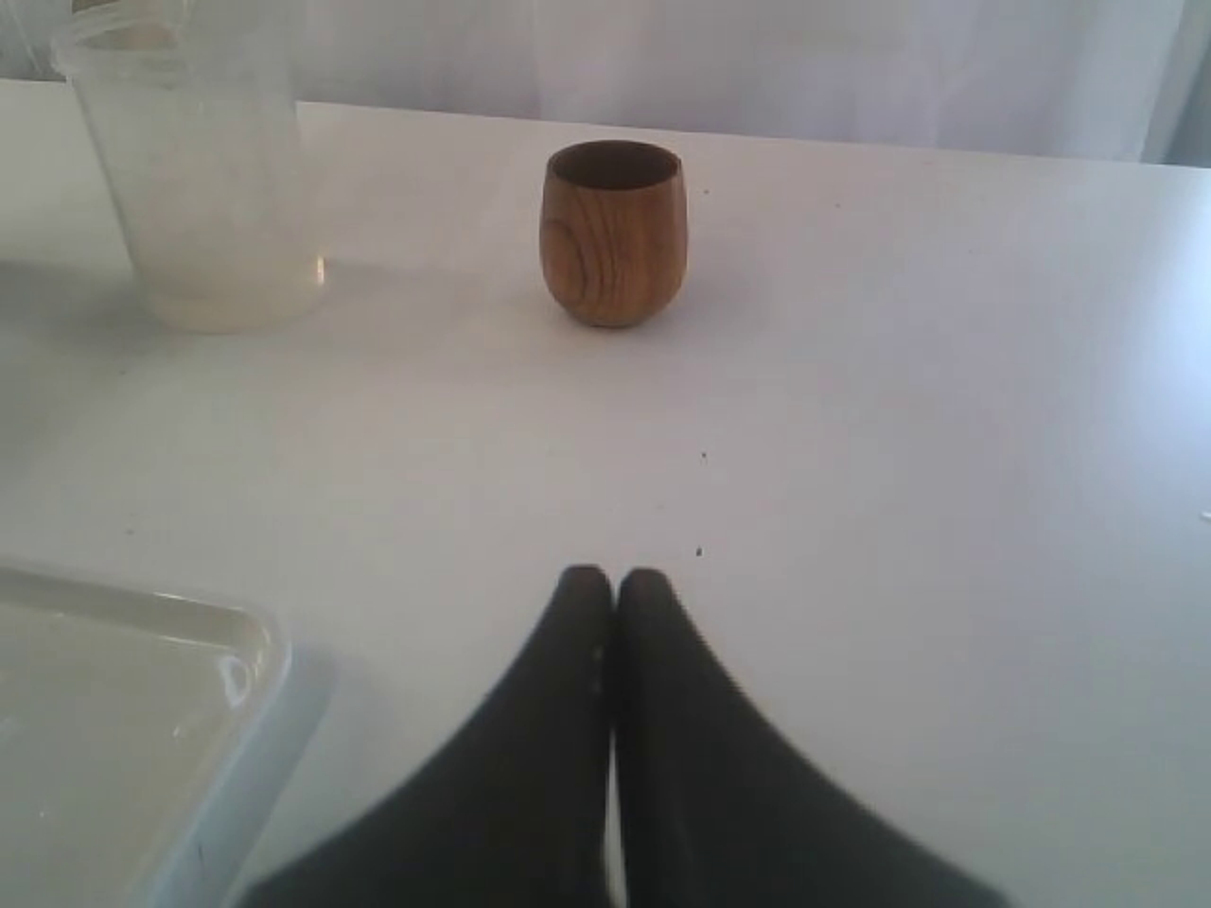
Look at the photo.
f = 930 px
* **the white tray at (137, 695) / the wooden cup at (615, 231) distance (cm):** 29.1
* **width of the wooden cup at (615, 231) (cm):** 7.7
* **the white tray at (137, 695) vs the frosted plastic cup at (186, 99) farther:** frosted plastic cup
